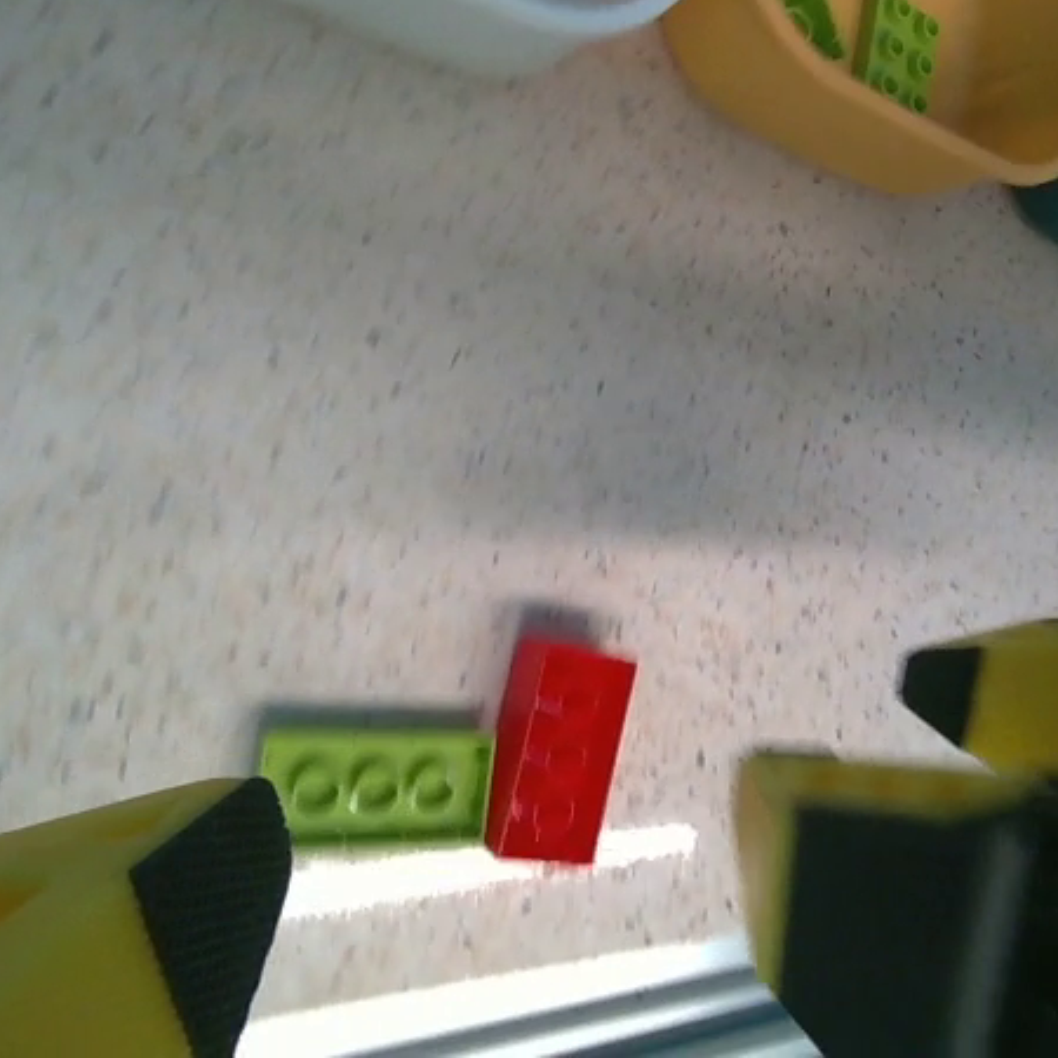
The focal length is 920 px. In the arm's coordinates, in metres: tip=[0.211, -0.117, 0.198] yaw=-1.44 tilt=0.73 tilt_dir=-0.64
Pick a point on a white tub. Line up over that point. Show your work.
White tub: at (499, 1)
Going straight down, the gripper lands at: (323, 628)
Gap right in the image ≈ 0.025 m
Gap up in the image ≈ 0.153 m
Image right, in the arm's axes = (cos(yaw), sin(yaw)) = (cos(-1.44), sin(-1.44)) = (0.130, -0.991)
Image up, in the arm's axes = (-sin(yaw), cos(yaw)) = (0.991, 0.130)
Move = gap right × image right + gap up × image up = 0.025 × (0.130, -0.991) + 0.153 × (0.991, 0.130) = (0.155, -0.005) m
Target = tip + move = (0.211, -0.117) + (0.155, -0.005) = (0.366, -0.122) m
Length of the move = √(0.155² + (-0.005)²) = 0.155 m
Already lined up (within 0.02 m)? 0.155 ≥ 0.02, so no
